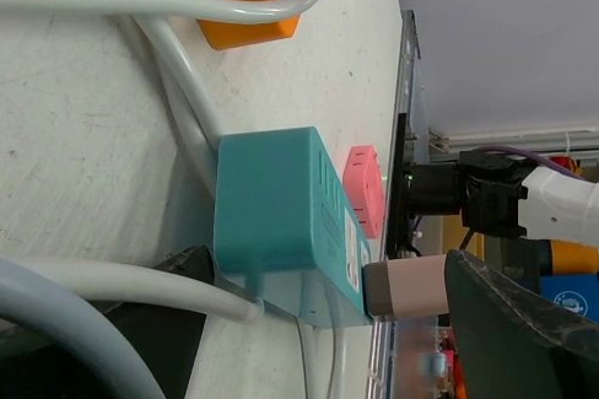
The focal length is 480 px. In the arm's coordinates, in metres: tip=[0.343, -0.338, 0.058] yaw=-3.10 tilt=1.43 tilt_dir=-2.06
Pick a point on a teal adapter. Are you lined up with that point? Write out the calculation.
Teal adapter: pixel (290, 237)
Going straight down, the gripper lands at: (323, 259)
Gap right in the image ≈ -0.013 m
Gap up in the image ≈ 0.006 m
Image right, in the arm's axes = (cos(yaw), sin(yaw)) = (cos(-3.10), sin(-3.10)) = (-0.999, -0.042)
Image up, in the arm's axes = (-sin(yaw), cos(yaw)) = (0.042, -0.999)
Move = gap right × image right + gap up × image up = -0.013 × (-0.999, -0.042) + 0.006 × (0.042, -0.999) = (0.013, -0.005) m
Target = tip + move = (0.343, -0.338) + (0.013, -0.005) = (0.356, -0.343) m
Length of the move = √(0.013² + (-0.005)²) = 0.014 m
Lined up (within 0.02 m)? 0.014 < 0.02, so yes
